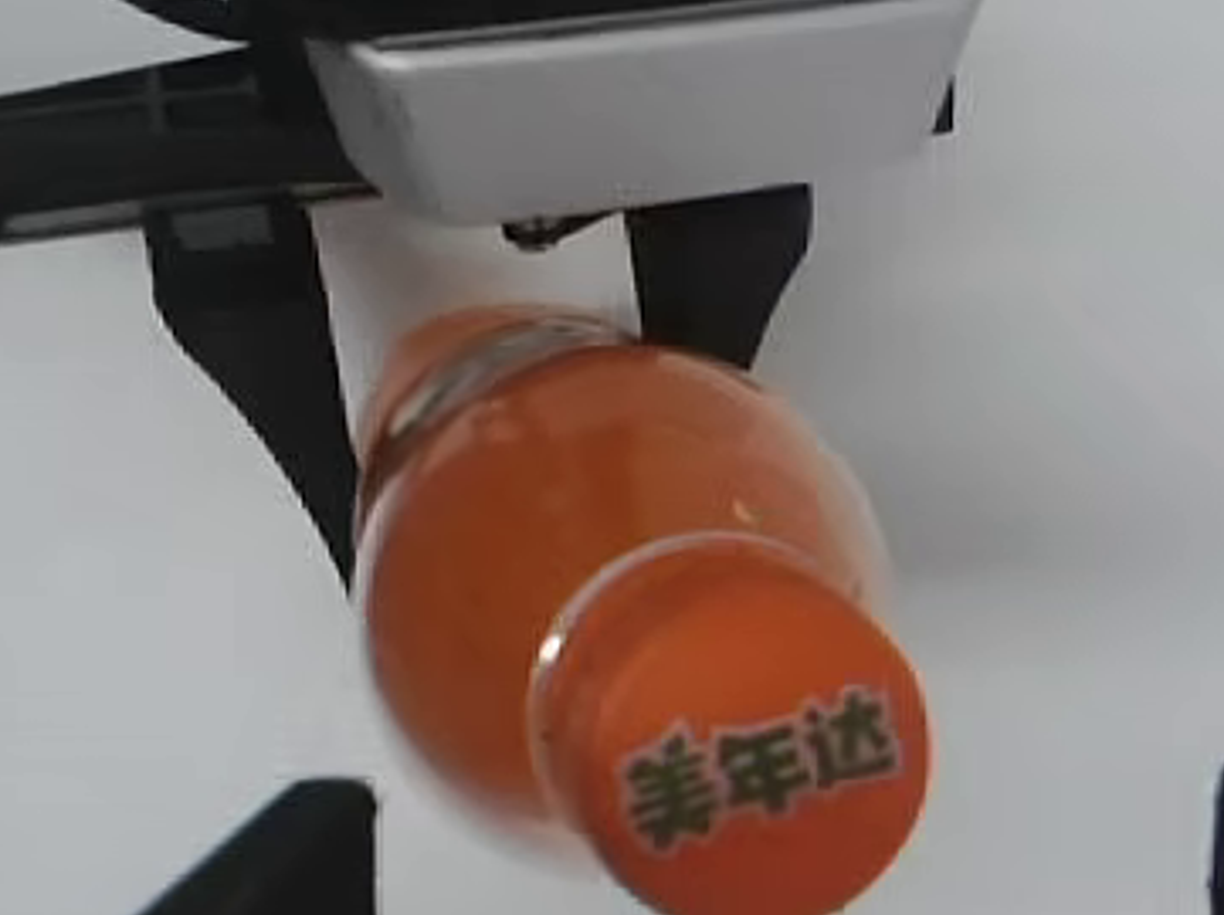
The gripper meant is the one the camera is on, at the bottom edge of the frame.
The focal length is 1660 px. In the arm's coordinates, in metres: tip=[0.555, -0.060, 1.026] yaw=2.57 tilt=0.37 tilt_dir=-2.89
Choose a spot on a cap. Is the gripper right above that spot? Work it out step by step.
Cap: at (751, 737)
Spot straight below the gripper: (769, 852)
Offset right in the image ≈ -0.001 m
Offset up in the image ≈ 0.009 m
Image right, in the arm's axes = (cos(yaw), sin(yaw)) = (cos(2.57), sin(2.57)) = (-0.841, 0.541)
Image up, in the arm's axes = (-sin(yaw), cos(yaw)) = (-0.541, -0.841)
Move = offset right · image right + offset up · image up = -0.001 · (-0.841, 0.541) + 0.009 · (-0.541, -0.841) = (-0.004, -0.008) m
Target = tip + move = (0.555, -0.060) + (-0.004, -0.008) = (0.551, -0.068) m
Distance to move = √((-0.004)² + (-0.008)²) = 0.009 m
Lined up (within 0.02 m)? 0.009 < 0.02, so yes
